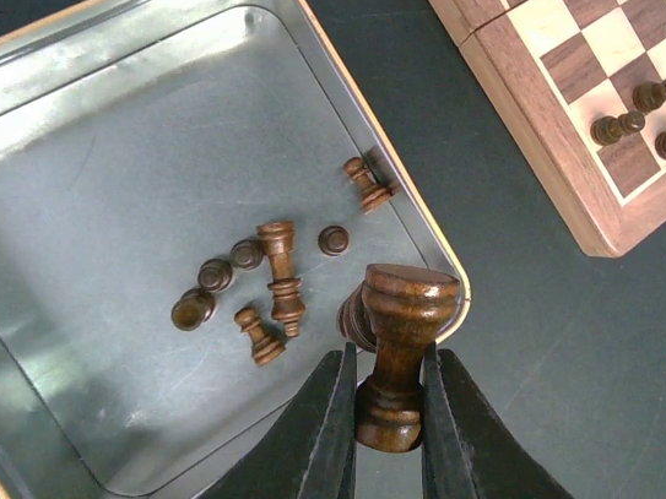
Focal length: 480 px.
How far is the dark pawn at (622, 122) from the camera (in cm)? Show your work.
Physical size ~ 2.7 cm
Edges: (592, 137), (641, 114)
Apparent size = sqrt((641 - 592)**2 + (137 - 114)**2) = 54 px
Distance = focal length * physical size / apparent size = 480 * 2.7 / 54 = 24.0 cm
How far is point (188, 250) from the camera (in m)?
0.23
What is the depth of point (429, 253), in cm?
23.0
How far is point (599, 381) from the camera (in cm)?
27.6
